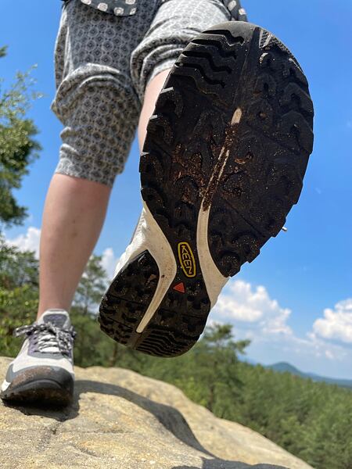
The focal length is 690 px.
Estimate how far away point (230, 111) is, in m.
0.519
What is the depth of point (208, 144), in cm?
51.8
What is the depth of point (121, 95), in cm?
67.6
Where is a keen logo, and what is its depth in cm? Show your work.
Location: (186, 259)
Edge pixels: (182, 241), (191, 276)
Span in the image = sqrt((191 - 182)**2 + (276 - 241)**2) = 36 px
Physical span ~ 2.7 cm
Distance from the camera = focal length * physical span / span in the image = 690 * 2.7 / 36 = 51.8 cm
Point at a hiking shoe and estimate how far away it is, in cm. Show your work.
Location: (210, 183)
Edge pixels: (146, 352), (268, 33)
Span in the image = sqrt((268 - 146)**2 + (352 - 33)**2) = 342 px
Physical span ~ 25.9 cm
Distance from the camera = focal length * physical span / span in the image = 690 * 25.9 / 342 = 52.3 cm
